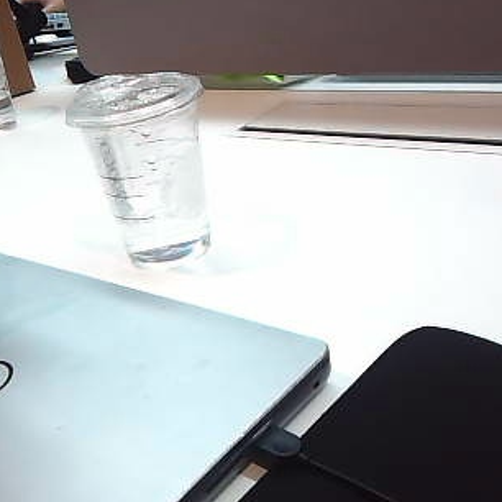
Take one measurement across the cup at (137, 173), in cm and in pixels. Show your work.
Real size ≈ 13.5 cm
Endpoints: (133, 76), (142, 264)
Size in the image = √((142 - 133)² + (264 - 76)²) = 188 px
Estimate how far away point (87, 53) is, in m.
1.125
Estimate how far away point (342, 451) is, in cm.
32.5
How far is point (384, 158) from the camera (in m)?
0.643
